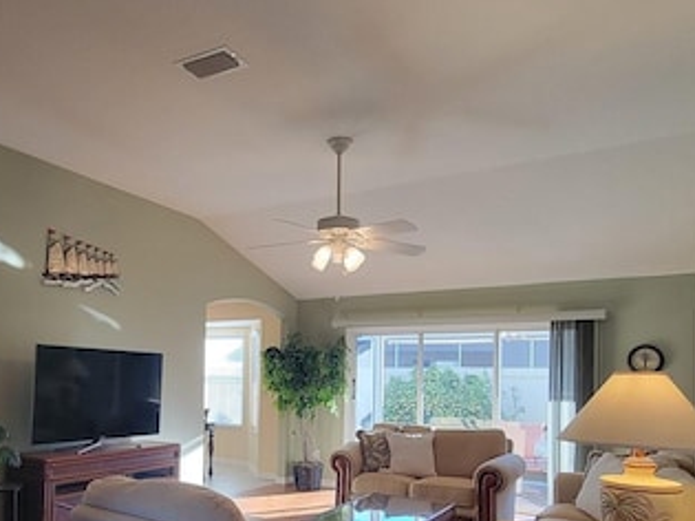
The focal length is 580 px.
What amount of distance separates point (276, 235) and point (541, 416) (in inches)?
138

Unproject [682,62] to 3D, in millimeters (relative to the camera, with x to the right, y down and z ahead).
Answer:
(1682, -956, 3441)

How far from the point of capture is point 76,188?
4.70 m

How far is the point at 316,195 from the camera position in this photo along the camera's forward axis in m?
5.49

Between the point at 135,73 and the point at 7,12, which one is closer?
the point at 7,12

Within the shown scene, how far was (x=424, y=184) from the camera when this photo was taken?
17.2ft

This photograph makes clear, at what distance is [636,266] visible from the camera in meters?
6.08

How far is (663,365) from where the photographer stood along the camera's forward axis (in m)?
5.90

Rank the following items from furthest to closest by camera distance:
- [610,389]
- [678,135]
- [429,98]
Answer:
1. [678,135]
2. [429,98]
3. [610,389]

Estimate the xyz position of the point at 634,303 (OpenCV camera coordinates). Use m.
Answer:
(2.82, 0.50, 6.20)

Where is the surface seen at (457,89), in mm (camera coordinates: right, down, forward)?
(584, -911, 3588)

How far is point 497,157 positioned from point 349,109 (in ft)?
4.71

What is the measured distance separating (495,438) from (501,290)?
1.82m

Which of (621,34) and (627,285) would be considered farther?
(627,285)

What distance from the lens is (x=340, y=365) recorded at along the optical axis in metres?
7.12

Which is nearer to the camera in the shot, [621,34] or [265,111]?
[621,34]

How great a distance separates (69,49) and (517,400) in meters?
5.55

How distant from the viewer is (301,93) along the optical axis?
3.55 meters

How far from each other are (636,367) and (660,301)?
683mm

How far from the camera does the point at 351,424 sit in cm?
723

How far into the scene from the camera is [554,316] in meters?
6.35

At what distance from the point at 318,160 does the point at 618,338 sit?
146 inches

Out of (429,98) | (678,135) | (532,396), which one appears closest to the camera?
(429,98)
